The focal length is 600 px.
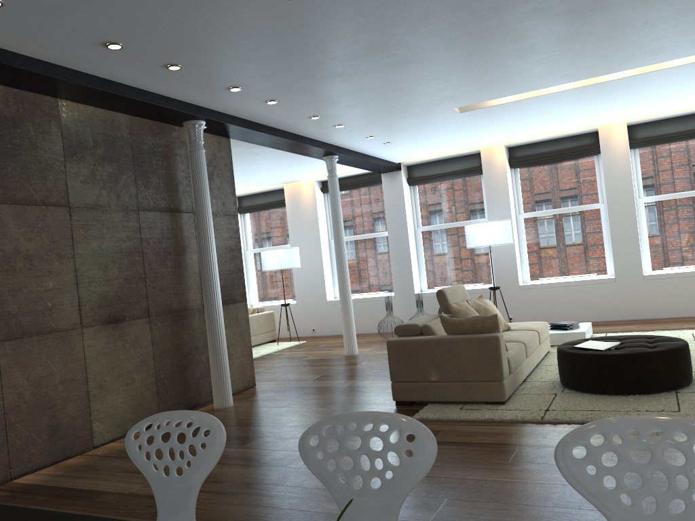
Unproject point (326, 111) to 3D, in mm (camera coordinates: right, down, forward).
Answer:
(-228, -1640, 6624)

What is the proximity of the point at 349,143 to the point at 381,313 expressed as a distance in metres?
3.72

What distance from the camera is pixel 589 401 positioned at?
4.70 m

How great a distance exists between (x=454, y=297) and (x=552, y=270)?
4344 millimetres

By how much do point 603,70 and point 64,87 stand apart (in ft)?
16.7

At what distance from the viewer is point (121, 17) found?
3819 mm

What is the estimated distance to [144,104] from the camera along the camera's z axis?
533 centimetres

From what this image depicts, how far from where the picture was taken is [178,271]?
237 inches

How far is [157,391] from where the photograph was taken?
18.4 feet

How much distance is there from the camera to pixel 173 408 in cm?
578

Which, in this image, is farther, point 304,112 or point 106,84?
point 304,112

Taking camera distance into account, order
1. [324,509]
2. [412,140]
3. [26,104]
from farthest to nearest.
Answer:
1. [412,140]
2. [26,104]
3. [324,509]

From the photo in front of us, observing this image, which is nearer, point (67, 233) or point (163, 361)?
point (67, 233)

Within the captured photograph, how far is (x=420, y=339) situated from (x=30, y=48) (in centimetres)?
368

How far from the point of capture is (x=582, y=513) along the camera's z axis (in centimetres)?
281

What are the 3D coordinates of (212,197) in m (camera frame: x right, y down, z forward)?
(-1.49, -0.69, 6.62)

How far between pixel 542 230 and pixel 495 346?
567cm

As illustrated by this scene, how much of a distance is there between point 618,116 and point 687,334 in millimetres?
3212

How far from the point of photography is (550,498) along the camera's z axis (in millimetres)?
3026

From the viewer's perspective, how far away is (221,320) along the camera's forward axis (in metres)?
6.07

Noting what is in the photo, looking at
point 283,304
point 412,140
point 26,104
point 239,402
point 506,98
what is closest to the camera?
point 26,104

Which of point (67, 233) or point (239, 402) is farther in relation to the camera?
point (239, 402)

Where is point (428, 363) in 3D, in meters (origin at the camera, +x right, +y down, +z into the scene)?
(0.69, 0.88, 5.15)
